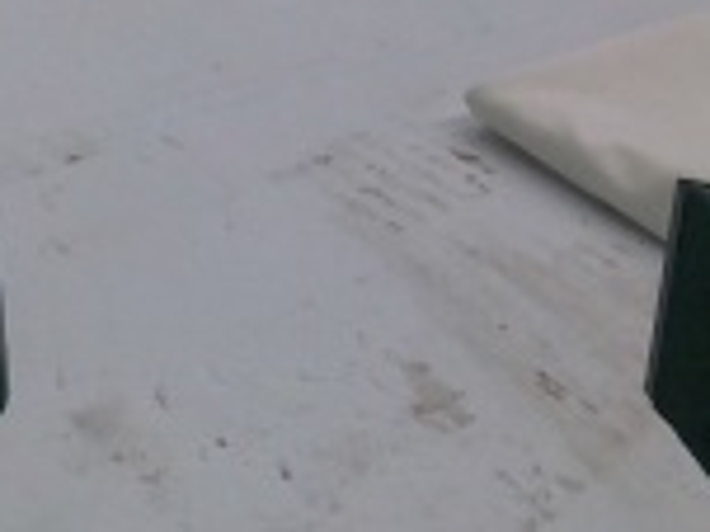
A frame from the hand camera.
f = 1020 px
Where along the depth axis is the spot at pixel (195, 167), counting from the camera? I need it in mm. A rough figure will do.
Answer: It's roughly 288 millimeters from the lens.
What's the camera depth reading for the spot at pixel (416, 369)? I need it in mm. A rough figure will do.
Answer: I'd say 239 millimeters.
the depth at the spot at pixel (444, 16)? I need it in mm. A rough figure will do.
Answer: Somewhere near 433 millimeters.
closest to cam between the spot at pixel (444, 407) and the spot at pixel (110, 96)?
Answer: The spot at pixel (444, 407) is closest.
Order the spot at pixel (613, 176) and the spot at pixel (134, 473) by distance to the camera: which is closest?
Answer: It's the spot at pixel (134, 473).
